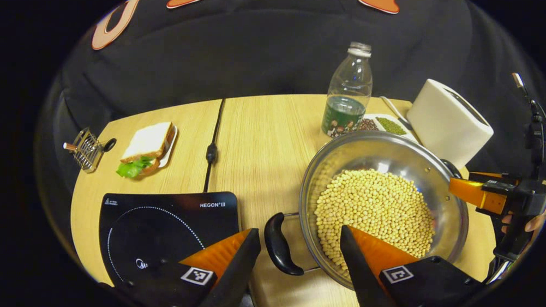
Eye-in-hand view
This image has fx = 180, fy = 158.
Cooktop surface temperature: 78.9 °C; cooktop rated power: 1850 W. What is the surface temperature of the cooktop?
78.9 °C
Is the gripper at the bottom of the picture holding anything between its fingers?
No, there is nothing visible gripped between its fingers.
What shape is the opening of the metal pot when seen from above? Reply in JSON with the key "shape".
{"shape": "round"}
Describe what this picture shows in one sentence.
A wide-angle view of a wooden tabletop with a metal pot of yellowish beans, a black induction cooktop, a sandwich, a clear bottle with a green label and a white container, with orange-tipped gripper fingers in the foreground.
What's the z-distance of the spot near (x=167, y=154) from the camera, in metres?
0.309
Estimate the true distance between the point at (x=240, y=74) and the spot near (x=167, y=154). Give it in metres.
0.288
